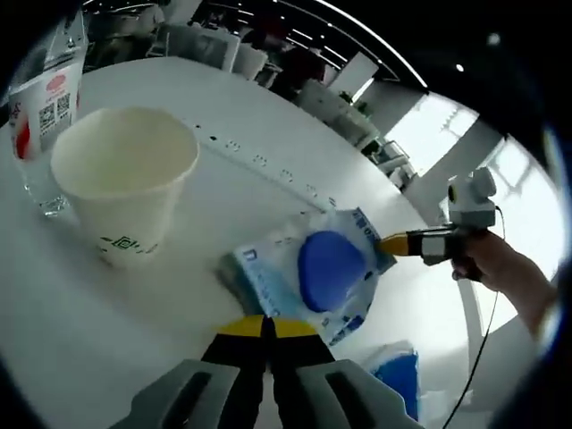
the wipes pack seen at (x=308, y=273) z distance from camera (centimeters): 16.1
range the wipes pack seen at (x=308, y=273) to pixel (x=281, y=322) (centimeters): 7.1
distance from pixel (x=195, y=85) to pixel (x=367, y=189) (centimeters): 45.1
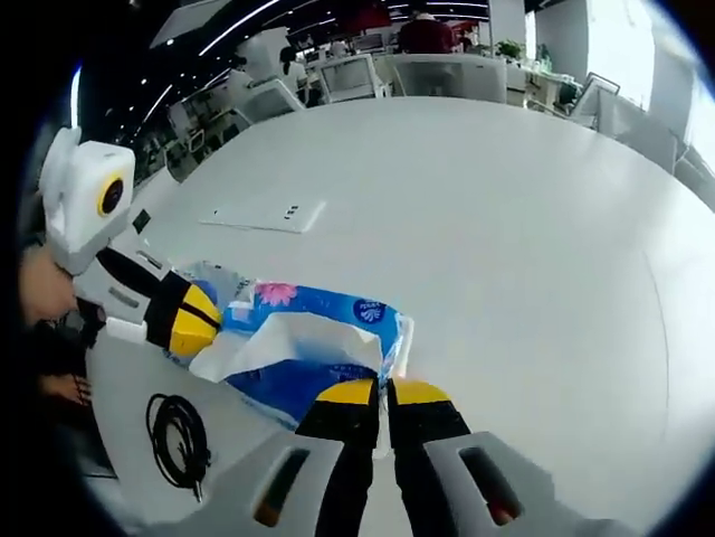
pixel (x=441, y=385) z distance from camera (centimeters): 15.9
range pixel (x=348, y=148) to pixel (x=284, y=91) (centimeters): 54.4
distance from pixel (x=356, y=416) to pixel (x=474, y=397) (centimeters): 11.6
